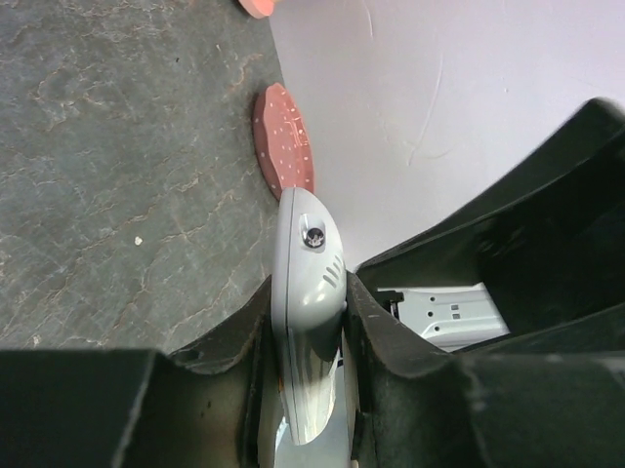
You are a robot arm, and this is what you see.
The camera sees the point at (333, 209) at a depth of 78.0 cm.
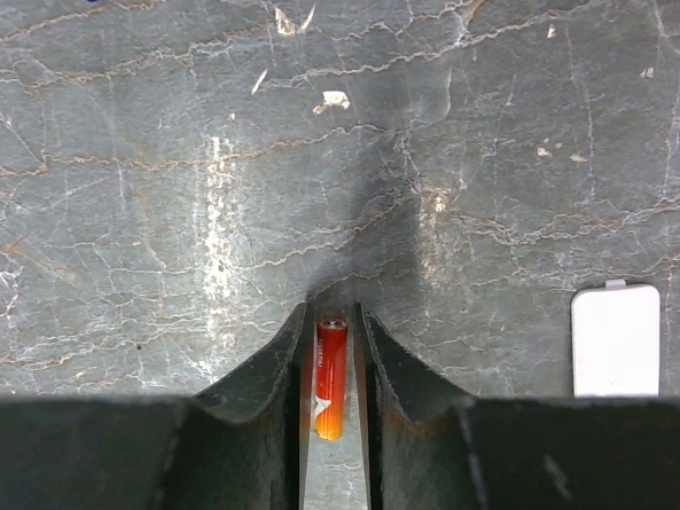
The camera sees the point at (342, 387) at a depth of 15.5 cm.
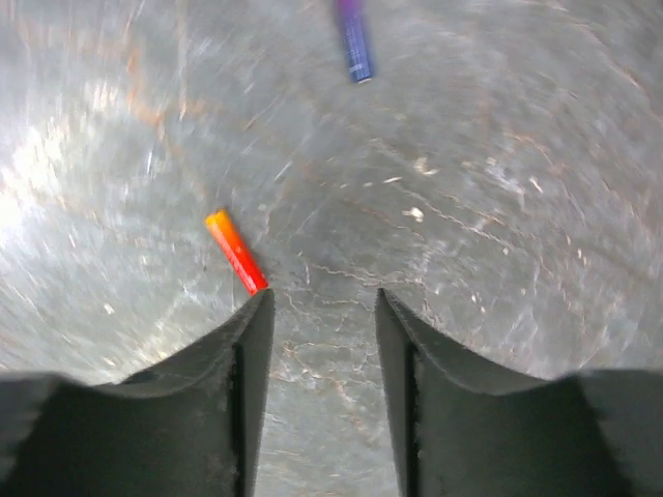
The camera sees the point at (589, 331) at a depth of 26.7 cm.
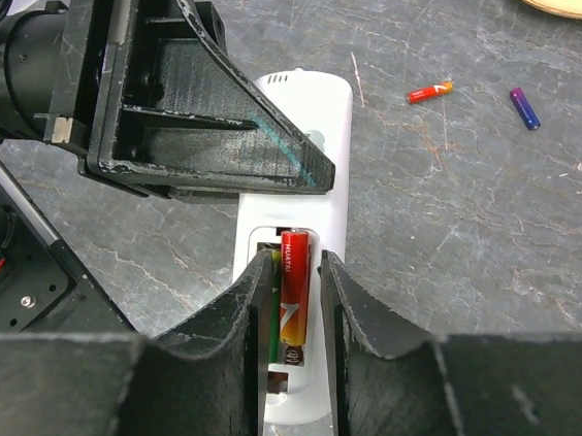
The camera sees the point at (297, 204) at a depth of 15.6 cm.
